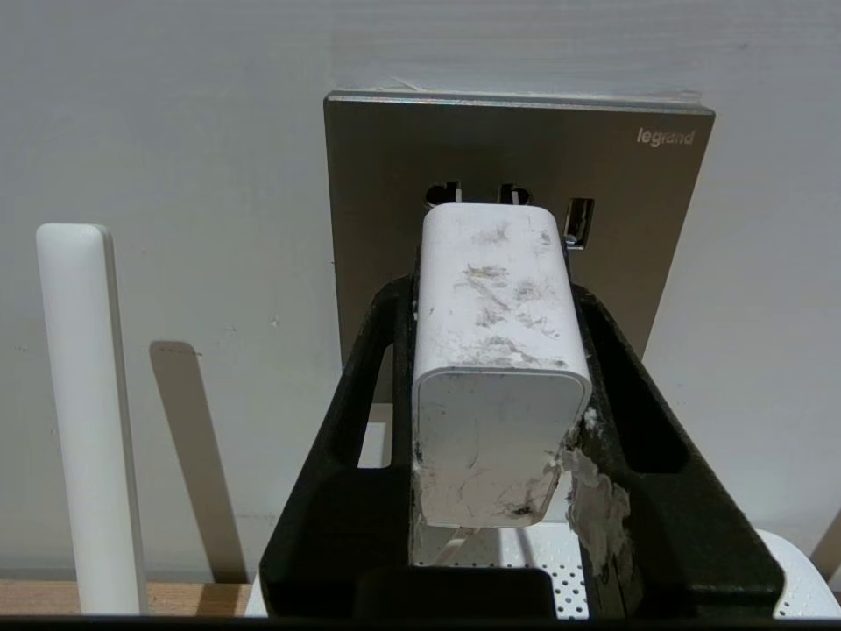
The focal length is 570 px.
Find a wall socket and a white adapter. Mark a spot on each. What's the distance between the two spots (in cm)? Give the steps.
Wall socket: pixel (600, 156), depth ≈ 12.4 cm
White adapter: pixel (499, 378), depth ≈ 8.9 cm
Gap across the image ≈ 5.2 cm
Depth gap = 12.4 − 8.9 = 3.5 cm
Straight-line distance = √(gap across the image² + depth gap²) = √(5.2² + 3.5²) = 6.3 cm
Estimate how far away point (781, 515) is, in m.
0.210
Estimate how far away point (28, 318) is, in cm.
15.8
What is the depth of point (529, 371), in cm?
8.8
